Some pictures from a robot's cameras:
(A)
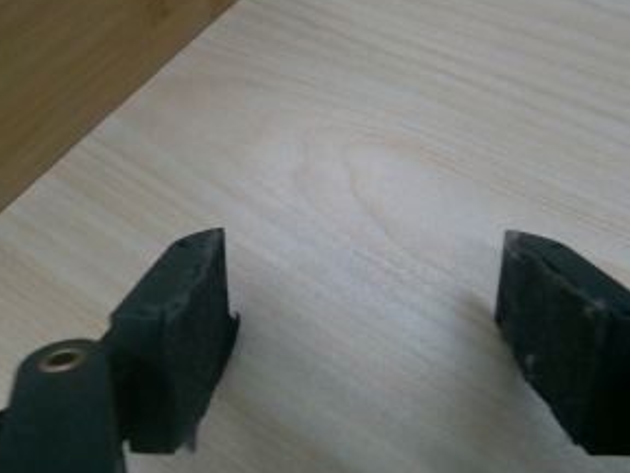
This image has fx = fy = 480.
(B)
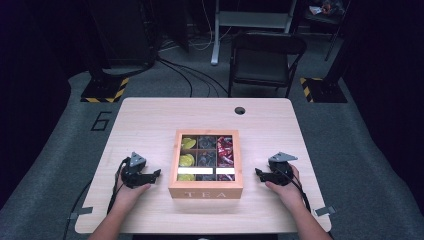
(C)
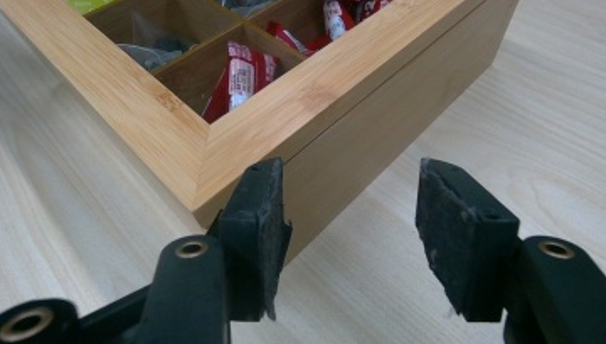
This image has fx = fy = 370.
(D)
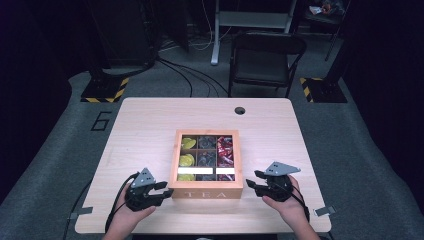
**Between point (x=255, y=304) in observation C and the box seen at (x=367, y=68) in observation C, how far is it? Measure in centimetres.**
9.6 centimeters

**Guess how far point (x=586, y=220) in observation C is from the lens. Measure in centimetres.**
18.6 centimeters

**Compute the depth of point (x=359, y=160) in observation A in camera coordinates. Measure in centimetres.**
13.0 centimeters

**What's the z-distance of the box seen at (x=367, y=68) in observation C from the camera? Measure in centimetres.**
13.6 centimeters

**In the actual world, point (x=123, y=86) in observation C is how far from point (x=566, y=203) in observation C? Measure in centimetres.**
22.3 centimeters

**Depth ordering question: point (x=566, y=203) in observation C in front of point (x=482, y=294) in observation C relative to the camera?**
no

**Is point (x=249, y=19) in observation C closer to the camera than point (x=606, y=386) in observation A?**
no

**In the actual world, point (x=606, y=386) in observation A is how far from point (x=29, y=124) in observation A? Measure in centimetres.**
13.3 centimeters

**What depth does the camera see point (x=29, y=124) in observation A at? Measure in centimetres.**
11.8 centimeters

